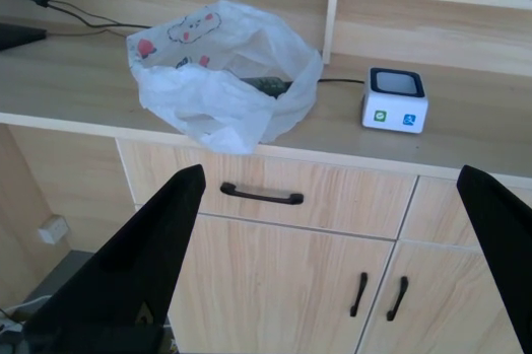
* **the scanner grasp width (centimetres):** 9
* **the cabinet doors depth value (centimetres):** 63
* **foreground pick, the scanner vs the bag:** bag
